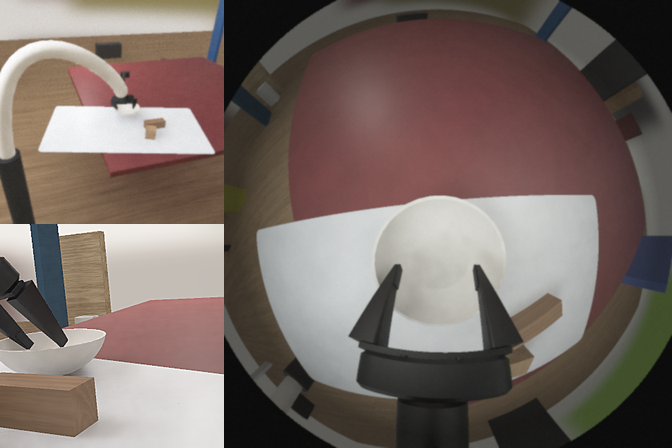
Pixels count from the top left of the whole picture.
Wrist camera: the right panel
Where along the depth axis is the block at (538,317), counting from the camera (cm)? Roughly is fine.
The camera is 16 centimeters from the block at (538,317).

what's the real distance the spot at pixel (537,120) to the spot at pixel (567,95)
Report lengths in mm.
Roughly 252 millimeters in a straight line.

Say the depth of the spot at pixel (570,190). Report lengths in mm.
It's 212 millimeters away.

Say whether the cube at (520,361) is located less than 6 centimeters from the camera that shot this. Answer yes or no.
no

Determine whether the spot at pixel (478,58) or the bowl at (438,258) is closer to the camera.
The bowl at (438,258) sits closer.

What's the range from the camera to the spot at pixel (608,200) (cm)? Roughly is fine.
Somewhere near 24 centimeters.

